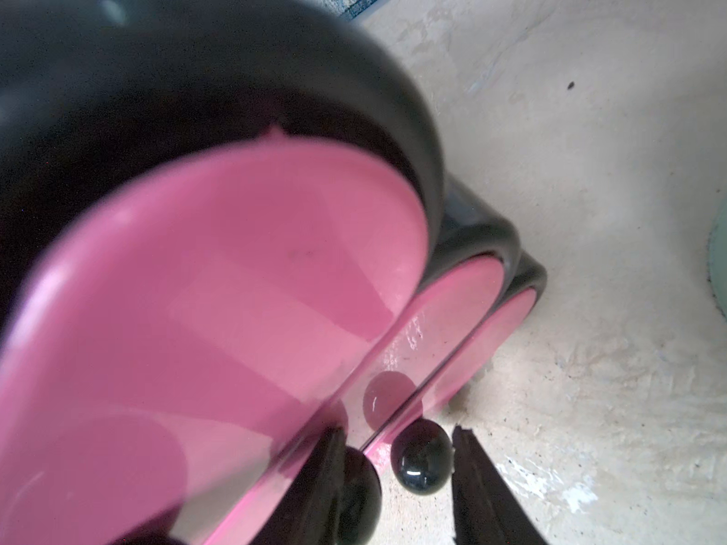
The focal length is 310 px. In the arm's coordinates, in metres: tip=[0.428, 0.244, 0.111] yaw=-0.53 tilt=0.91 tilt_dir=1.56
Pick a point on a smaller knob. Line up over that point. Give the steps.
Smaller knob: at (422, 454)
Spot straight below the gripper: (491, 416)
Offset right in the picture ≈ -0.019 m
Offset up in the picture ≈ -0.012 m
Picture right, in the arm's axes = (cos(yaw), sin(yaw)) = (cos(-0.53), sin(-0.53)) = (0.863, -0.506)
Picture up, in the arm's axes = (-sin(yaw), cos(yaw)) = (0.506, 0.863)
Move = offset right · picture right + offset up · picture up = -0.019 · (0.863, -0.506) + (-0.012) · (0.506, 0.863) = (-0.022, -0.001) m
Goal = tip + move = (0.428, 0.244) + (-0.022, -0.001) = (0.406, 0.243) m
Distance to move = √((-0.022)² + (-0.001)²) = 0.022 m
Already lined up (within 0.02 m)? 0.022 ≥ 0.02, so no
